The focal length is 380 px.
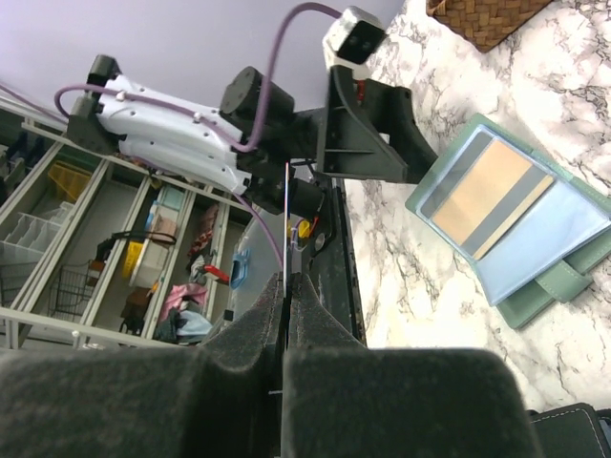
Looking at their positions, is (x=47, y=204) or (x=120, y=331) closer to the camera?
(x=120, y=331)

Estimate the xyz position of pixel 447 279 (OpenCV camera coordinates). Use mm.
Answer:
(129, 44, 348)

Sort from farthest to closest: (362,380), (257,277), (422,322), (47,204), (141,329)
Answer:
(47,204), (141,329), (257,277), (422,322), (362,380)

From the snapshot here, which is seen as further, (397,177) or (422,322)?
(422,322)

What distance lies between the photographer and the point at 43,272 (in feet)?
6.621

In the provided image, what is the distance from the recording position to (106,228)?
8.289 ft

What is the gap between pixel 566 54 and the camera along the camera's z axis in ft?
1.003

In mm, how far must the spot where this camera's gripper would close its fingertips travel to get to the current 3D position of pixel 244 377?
104

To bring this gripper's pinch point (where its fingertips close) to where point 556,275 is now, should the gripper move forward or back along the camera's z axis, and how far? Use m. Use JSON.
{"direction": "forward", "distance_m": 0.092}

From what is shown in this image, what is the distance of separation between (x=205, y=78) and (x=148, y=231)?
6.302ft

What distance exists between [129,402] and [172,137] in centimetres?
50.3

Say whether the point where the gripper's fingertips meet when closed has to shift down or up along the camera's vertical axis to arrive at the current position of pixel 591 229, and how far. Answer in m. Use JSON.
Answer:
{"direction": "up", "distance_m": 0.021}

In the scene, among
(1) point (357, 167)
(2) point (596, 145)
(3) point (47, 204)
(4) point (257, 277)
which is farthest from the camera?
(3) point (47, 204)

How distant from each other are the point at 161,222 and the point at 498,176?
2572 millimetres

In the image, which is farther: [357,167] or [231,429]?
[357,167]

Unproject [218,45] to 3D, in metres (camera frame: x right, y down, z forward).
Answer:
(-0.181, -0.374, 0.745)

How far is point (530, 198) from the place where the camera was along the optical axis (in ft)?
0.913

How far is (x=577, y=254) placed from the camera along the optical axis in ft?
0.804

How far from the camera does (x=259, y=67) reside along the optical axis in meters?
0.776

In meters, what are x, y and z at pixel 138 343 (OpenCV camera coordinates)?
(-0.918, 0.602, 2.011)

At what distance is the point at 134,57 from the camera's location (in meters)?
0.756

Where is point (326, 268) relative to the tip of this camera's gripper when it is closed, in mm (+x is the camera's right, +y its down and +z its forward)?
(34, 37, 431)

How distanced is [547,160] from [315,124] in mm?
218

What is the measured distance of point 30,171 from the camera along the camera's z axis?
2478mm

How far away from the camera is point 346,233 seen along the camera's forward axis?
0.584 metres

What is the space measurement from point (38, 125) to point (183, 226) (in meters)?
1.258

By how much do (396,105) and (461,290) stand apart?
19.7 centimetres
